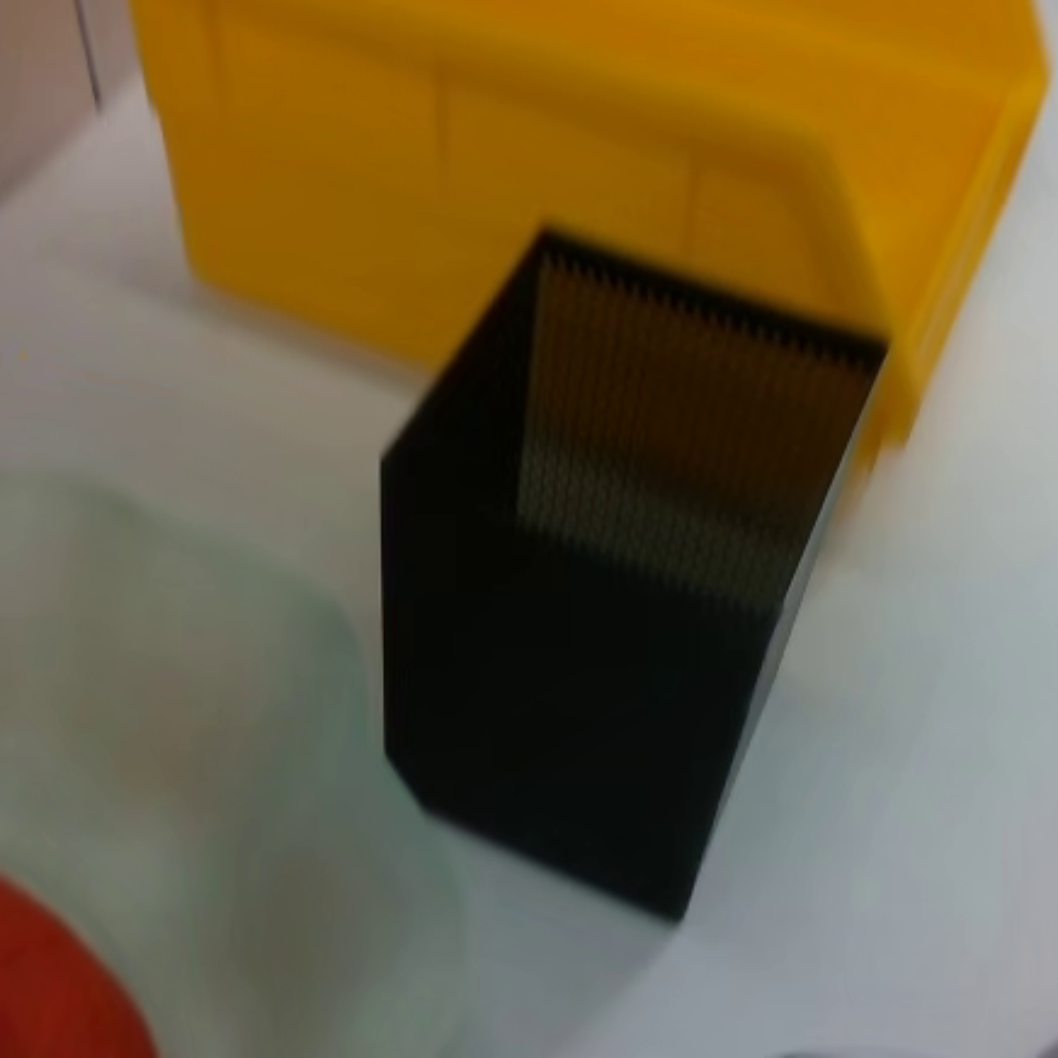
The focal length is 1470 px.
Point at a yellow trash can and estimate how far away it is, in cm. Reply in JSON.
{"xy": [615, 32], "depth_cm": 44.6}
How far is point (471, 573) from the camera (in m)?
0.258
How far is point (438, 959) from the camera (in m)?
0.257
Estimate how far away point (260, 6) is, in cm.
34.1
